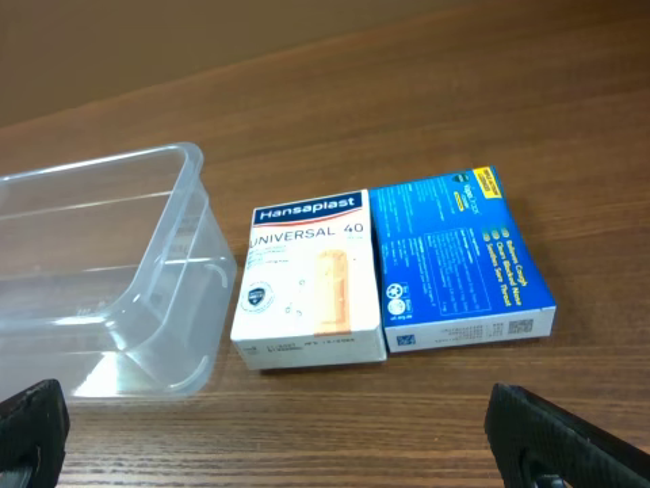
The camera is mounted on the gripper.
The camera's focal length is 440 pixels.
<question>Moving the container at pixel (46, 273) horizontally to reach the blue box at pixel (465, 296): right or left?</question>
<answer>Right</answer>
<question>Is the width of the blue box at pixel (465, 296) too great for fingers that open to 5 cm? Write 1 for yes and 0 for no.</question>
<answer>1</answer>
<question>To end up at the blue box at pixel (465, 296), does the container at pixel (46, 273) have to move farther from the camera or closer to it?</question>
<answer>Closer</answer>
